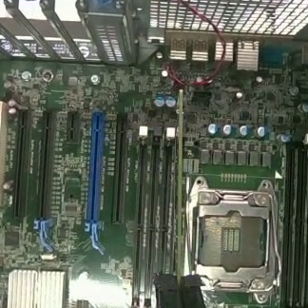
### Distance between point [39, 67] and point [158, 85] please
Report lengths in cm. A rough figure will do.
10 centimeters

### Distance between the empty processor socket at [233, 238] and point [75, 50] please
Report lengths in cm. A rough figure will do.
20 centimeters

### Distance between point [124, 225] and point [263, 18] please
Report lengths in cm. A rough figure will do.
19 centimeters

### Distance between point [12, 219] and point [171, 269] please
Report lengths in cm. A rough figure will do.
14 centimeters

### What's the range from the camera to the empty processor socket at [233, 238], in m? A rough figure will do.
0.31 meters

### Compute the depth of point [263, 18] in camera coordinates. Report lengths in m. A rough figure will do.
0.25 meters

